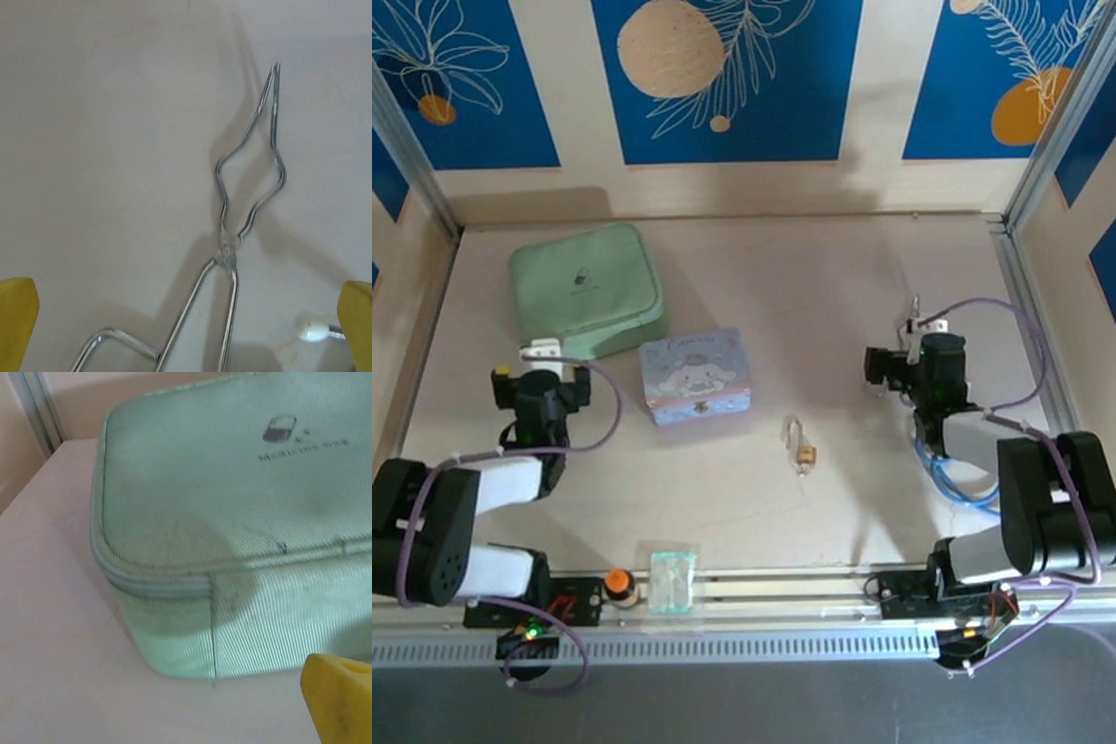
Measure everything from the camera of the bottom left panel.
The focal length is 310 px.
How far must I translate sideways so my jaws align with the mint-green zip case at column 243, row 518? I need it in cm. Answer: Approximately 4.4 cm to the right.
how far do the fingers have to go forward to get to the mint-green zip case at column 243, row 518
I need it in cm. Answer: 6.4 cm more.
